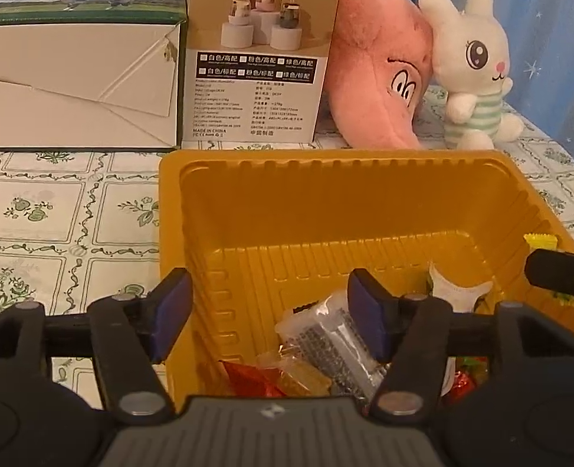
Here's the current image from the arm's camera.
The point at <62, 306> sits 10 in from the camera.
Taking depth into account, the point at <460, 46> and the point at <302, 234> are 10 in apart.
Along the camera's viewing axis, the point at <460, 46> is 15 in out.
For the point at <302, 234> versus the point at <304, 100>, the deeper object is the point at <304, 100>.
